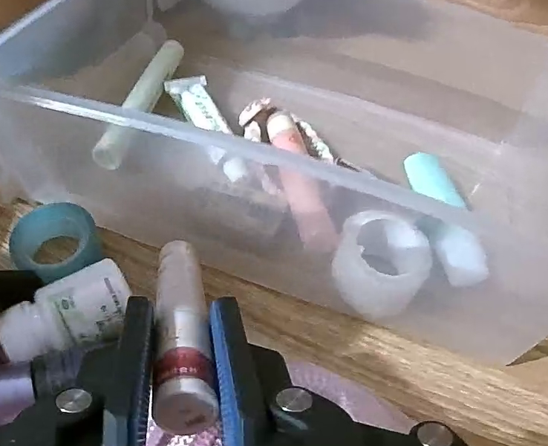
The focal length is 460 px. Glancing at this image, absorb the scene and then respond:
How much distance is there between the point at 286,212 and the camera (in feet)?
0.479

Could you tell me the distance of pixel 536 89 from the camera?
224mm

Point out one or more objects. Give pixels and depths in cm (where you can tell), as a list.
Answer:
- clear bin (260,183)
- slim tube (182,331): 10.9 cm
- clear tape ring (382,264)

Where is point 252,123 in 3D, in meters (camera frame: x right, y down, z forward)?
(-0.011, -0.052, 0.235)

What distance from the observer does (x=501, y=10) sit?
0.310m

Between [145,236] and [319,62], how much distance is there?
15.5cm

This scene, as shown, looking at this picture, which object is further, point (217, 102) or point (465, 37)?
point (217, 102)

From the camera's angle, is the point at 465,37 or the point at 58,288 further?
the point at 465,37

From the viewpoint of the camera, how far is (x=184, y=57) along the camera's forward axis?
28.8 centimetres

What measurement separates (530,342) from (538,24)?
274 millimetres

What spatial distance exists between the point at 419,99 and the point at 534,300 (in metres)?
0.162

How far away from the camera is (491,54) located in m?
0.227

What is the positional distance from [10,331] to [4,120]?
8.3 centimetres

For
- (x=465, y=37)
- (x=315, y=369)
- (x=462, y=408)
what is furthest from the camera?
(x=465, y=37)

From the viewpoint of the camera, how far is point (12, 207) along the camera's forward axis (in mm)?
200

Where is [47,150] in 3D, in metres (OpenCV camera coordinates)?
(-0.088, -0.028, 0.161)

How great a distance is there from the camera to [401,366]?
17.2 cm

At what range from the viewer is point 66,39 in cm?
20.0
